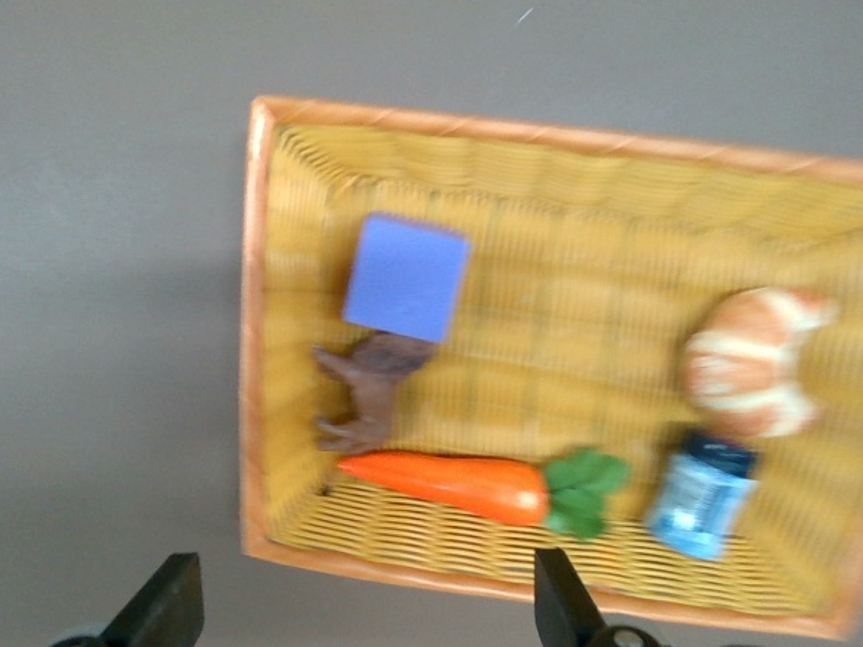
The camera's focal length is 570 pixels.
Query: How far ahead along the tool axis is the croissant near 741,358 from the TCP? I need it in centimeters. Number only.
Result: 17.9
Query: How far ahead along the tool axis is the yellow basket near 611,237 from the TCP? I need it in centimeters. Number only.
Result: 21.9
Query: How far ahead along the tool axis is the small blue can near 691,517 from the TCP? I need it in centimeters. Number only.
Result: 19.0
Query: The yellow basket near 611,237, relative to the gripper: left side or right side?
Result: right
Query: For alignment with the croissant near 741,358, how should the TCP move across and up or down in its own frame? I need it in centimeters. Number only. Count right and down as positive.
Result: (21.4, -3.6)
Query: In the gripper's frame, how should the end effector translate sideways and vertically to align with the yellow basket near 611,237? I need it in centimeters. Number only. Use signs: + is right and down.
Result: (14.6, -11.1)
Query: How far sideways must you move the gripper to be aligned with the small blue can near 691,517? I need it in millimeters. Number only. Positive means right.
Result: 196
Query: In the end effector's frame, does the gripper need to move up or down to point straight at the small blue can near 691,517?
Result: down
